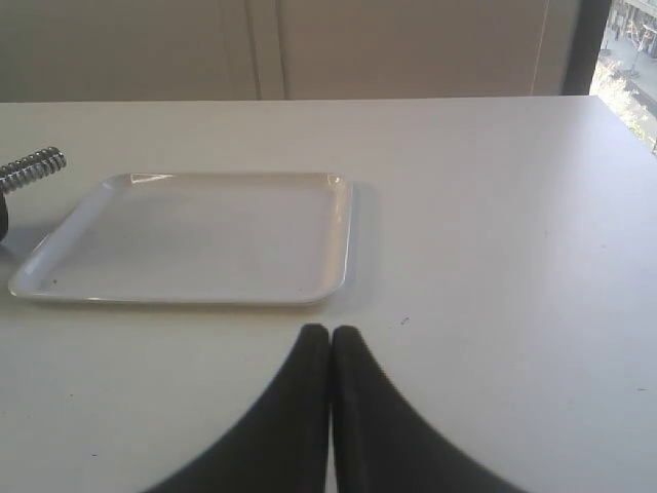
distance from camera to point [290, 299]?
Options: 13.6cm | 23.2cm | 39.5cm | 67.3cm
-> 39.5cm
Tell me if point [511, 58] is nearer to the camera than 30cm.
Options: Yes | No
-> No
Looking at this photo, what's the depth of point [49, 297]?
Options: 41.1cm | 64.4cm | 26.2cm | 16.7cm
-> 41.1cm
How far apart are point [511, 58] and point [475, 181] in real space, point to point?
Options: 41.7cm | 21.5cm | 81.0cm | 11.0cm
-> 41.7cm
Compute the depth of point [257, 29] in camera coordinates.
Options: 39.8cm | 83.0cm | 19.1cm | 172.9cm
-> 83.0cm
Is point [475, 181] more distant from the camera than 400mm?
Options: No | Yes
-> Yes
